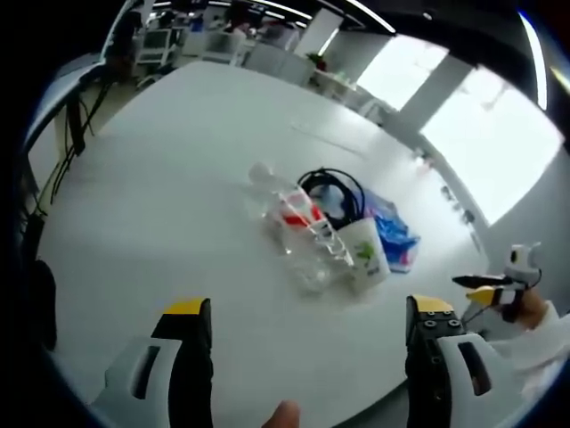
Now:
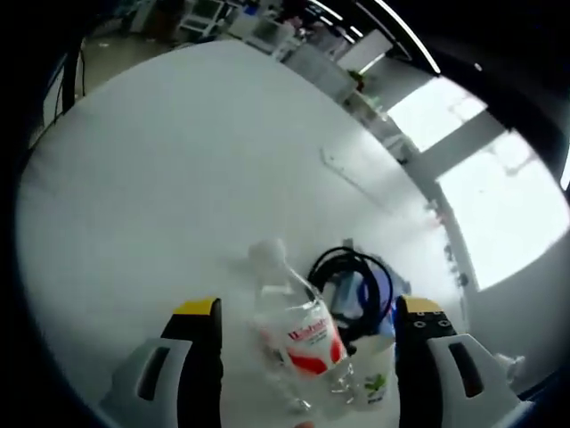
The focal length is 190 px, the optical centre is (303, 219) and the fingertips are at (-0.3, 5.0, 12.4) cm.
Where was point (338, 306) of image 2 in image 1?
[323, 210]
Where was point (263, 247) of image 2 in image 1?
[257, 165]
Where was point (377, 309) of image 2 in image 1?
[353, 207]
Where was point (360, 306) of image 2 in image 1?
[342, 209]
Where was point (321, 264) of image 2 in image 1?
[302, 182]
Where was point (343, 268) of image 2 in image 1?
[320, 183]
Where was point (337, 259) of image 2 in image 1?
[313, 174]
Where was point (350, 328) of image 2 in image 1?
[336, 224]
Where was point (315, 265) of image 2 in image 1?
[298, 182]
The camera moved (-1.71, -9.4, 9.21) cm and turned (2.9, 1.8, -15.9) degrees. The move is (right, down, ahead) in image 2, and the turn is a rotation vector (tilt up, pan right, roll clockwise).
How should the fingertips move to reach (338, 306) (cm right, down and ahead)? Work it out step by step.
Same point in image 1: (323, 210)
Lens distortion: too large to triangulate
Depth by eye: about 20.5 cm
Right of the camera: about 4.1 cm
Down from the camera: about 10.3 cm
Offset = (right, down, depth) - fingertips = (4.1, 10.3, 20.5) - (-0.3, 5.0, 12.4) = (4.4, 5.3, 8.1) cm
Would closing now pinch that exact spot? no
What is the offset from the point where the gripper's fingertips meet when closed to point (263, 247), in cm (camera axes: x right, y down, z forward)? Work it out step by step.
Same point in image 1: (257, 165)
Lens distortion: small
With the camera's turn undone = (257, 165) rotated by (-2.9, -1.8, 15.9) degrees = (267, 164)
Parallax in y = 164 - 247 = -83 px
Pixels from centre = 164 - 219 = -55 px
Depth = (focal length * move down - pixels from centre * move ahead) / parallax = (190 * (-9.4) - (-55) * 9.21) / (-83) = (-1786 - (-506.55)) / (-83) = -1279.45 / (-83) = 15.4 cm
Right of the camera = (x - centre x) * depth / focal length = (263 - 303) * 15.4 / 190 = -3.2 cm
Down from the camera = (y - centre y) * depth / focal length = (247 - 219) * 15.4 / 190 = 2.3 cm
Offset = (right, down, depth) - fingertips = (-3.2, 2.3, 15.4) - (-0.3, 5.0, 12.4) = (-2.9, -2.7, 3.0) cm
Would closing now pinch that exact spot? no
